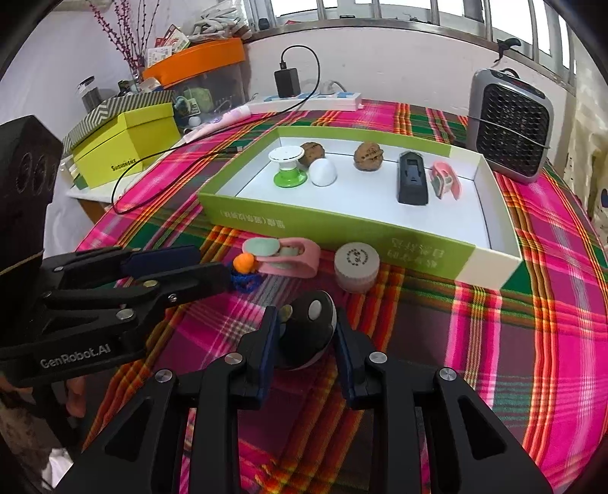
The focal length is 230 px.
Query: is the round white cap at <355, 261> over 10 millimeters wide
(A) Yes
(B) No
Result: (A) Yes
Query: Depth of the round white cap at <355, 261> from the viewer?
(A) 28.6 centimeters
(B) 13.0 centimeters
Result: (B) 13.0 centimeters
